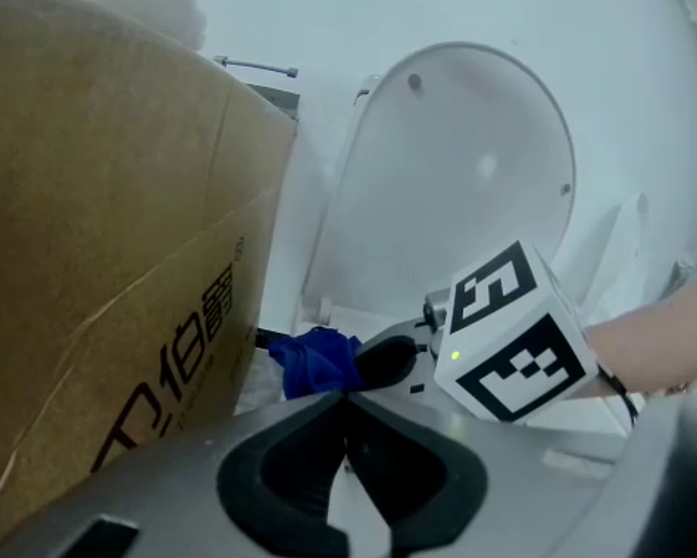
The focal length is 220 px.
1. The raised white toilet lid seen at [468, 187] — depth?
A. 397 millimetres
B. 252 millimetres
B
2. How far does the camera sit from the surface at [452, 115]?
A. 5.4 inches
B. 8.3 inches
B
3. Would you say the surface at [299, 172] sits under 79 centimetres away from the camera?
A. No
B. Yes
B
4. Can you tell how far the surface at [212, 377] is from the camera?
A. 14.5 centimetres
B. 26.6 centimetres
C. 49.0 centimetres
B
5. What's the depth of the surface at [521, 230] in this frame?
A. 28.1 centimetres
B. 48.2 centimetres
A
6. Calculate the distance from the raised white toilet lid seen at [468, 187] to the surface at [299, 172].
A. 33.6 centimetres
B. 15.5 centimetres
A
